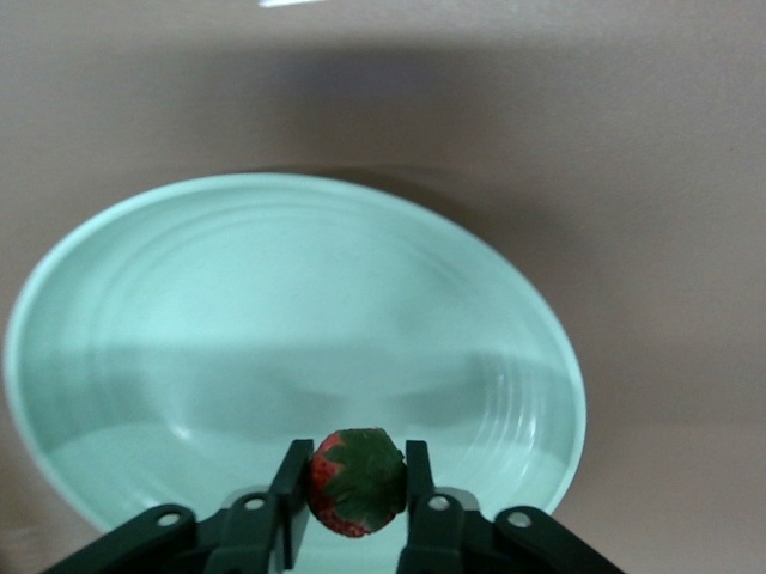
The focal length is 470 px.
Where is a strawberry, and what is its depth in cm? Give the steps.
Position in the image: (357, 483)
Endpoints: (309, 482), (405, 482)
Size in the image = 405 - 309 = 96 px
Real size ≈ 2.8 cm
Distance = focal length · real size / size in the image = 470 · 2.8 / 96 = 13.7 cm
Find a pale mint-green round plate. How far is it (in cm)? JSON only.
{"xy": [228, 317], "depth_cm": 16.4}
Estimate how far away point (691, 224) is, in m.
0.15
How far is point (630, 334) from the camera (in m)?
0.17
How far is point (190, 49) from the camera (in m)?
0.13
